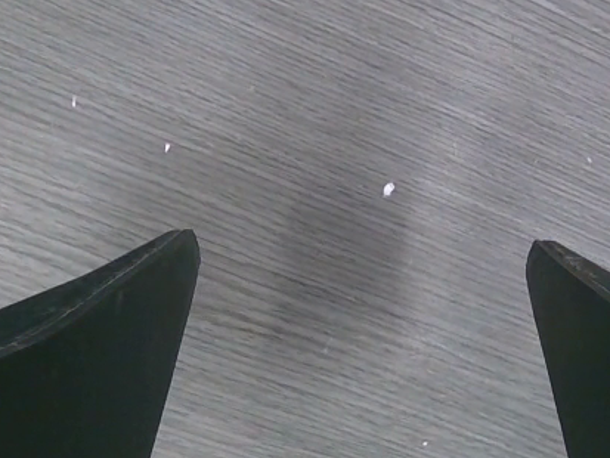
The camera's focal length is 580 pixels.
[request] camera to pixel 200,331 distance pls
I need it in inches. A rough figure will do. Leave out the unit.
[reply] 8
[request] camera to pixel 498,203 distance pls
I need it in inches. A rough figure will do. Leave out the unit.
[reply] 8
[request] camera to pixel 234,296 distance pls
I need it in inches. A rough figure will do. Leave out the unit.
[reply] 8
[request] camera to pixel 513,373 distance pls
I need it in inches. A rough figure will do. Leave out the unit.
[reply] 9
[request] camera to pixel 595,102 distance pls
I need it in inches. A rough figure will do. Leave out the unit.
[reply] 8
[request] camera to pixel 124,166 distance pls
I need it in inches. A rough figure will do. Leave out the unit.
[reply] 8
